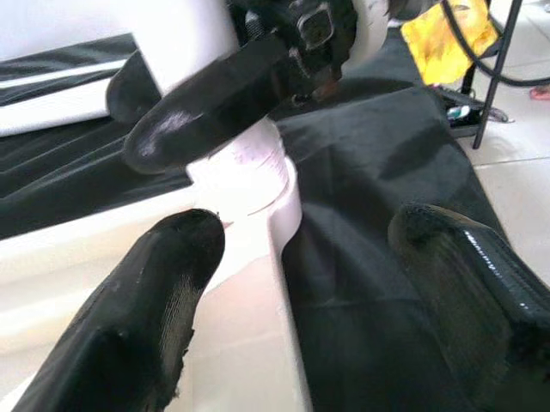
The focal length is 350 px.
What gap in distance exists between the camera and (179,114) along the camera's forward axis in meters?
0.11

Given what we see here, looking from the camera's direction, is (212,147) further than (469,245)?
Yes

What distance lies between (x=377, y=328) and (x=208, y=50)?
0.512 feet

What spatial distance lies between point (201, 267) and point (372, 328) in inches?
5.22

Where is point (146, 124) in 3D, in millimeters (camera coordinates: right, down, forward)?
(-43, -28, 116)

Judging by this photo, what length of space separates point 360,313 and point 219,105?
138mm

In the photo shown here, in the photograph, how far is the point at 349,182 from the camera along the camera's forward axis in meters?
0.26

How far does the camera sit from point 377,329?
7.24 inches

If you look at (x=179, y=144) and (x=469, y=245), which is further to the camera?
(x=179, y=144)

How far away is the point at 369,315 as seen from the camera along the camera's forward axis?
0.19 m

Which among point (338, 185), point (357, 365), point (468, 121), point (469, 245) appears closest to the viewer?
point (469, 245)

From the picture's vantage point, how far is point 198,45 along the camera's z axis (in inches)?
4.60

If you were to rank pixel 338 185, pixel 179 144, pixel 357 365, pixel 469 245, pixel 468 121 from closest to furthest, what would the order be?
pixel 469 245 < pixel 179 144 < pixel 357 365 < pixel 338 185 < pixel 468 121

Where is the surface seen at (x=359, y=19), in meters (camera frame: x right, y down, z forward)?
(0.031, -0.069, 0.126)

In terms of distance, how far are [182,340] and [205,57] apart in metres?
0.09

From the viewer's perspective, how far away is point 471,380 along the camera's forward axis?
6.7 cm

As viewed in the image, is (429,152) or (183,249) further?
(429,152)

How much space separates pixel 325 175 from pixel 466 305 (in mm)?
203

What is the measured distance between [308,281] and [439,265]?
0.452 feet

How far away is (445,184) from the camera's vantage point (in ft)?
0.77

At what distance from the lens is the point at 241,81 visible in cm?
11.0

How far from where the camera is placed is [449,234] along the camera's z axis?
2.85 inches

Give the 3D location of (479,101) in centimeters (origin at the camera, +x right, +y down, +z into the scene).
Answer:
(56.8, -29.6, 95.6)
